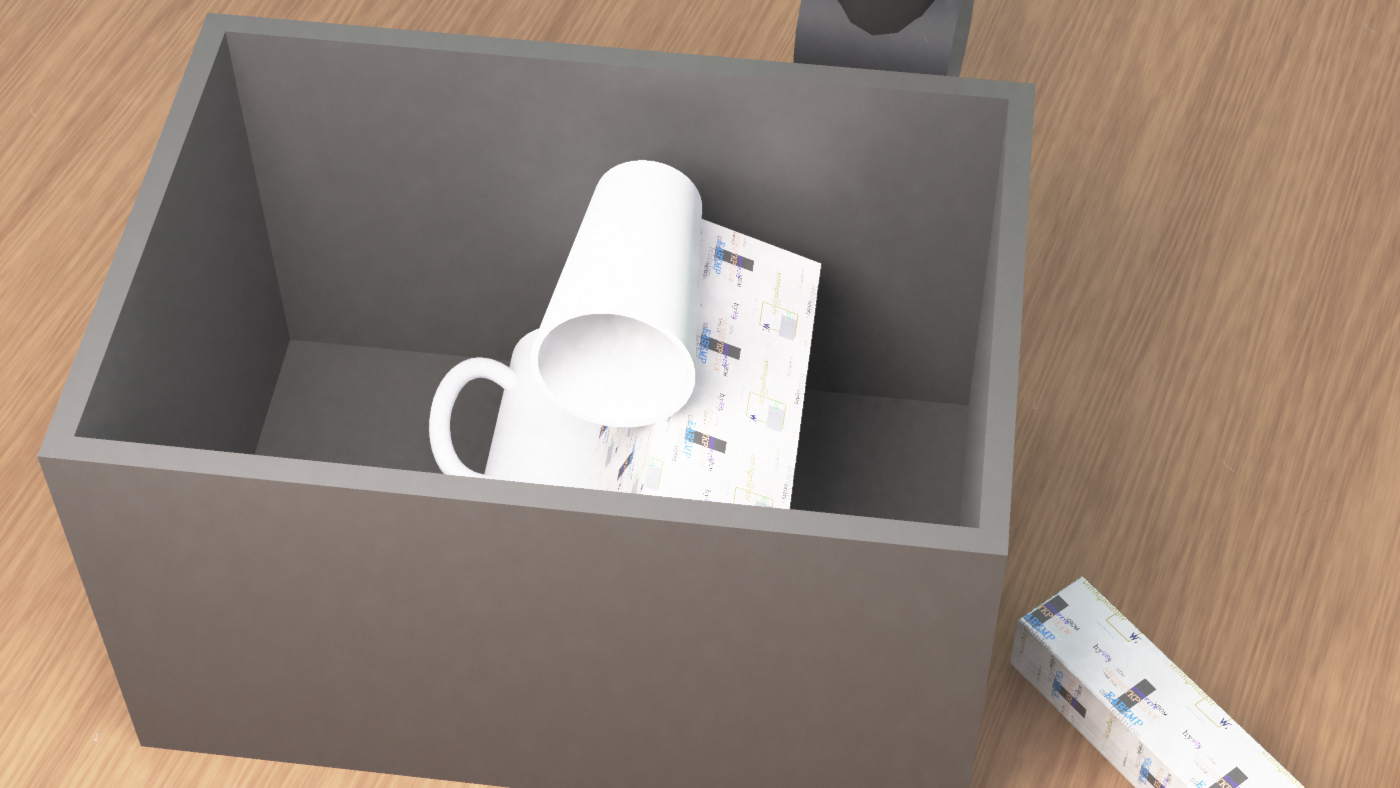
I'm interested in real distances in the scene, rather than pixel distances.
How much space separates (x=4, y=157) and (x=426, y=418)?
1.040ft

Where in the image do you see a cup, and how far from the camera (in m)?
[633,278], 1.017 m

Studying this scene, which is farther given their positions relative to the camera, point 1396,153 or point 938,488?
point 1396,153

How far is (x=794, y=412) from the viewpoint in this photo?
3.536 feet

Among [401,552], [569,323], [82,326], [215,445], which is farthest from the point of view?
[82,326]

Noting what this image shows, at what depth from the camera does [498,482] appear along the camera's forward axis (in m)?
0.932

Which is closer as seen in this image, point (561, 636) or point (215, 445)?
point (561, 636)

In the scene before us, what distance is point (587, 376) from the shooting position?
3.477 ft

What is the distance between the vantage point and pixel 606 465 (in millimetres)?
1109

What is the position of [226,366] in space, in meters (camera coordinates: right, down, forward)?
(-0.227, -0.013, 1.151)

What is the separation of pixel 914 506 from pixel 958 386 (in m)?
0.071

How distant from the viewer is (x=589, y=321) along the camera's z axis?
42.35 inches

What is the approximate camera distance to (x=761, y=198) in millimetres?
1135

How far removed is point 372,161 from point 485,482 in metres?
0.272

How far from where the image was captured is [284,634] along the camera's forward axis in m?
1.020

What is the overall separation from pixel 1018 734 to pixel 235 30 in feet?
1.592

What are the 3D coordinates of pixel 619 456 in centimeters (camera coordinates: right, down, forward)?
(-3.7, 2.8, 108.9)

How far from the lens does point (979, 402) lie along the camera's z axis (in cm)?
106.2
